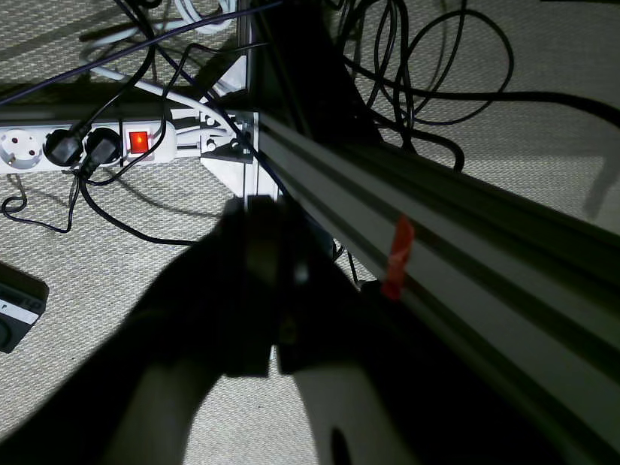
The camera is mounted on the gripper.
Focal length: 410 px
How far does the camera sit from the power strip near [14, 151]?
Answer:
Somewhere near 42.8 centimetres.
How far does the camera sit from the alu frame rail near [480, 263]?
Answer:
Somewhere near 19.7 centimetres.
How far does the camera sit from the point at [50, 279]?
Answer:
Somewhere near 55.5 centimetres.
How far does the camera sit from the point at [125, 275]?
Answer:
Somewhere near 59.3 centimetres.
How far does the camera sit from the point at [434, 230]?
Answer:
Somewhere near 22.2 centimetres.
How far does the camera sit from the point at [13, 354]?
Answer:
Somewhere near 58.1 centimetres.
